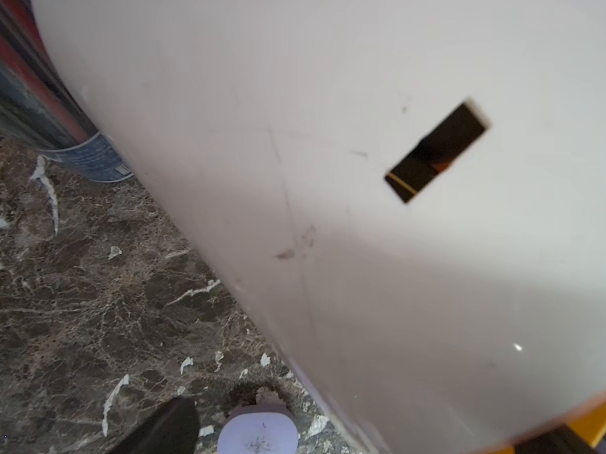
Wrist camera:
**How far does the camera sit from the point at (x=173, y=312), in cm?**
29.2 cm

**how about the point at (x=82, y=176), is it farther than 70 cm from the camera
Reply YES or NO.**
NO

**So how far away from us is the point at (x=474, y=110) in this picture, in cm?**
5.8 cm

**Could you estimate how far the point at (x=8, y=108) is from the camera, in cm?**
18.1 cm

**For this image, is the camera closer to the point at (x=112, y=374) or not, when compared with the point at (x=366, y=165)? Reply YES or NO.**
NO

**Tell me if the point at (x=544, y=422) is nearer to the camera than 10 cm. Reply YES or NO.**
YES

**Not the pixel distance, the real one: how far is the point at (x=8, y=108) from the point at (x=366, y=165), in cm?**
19.4 cm

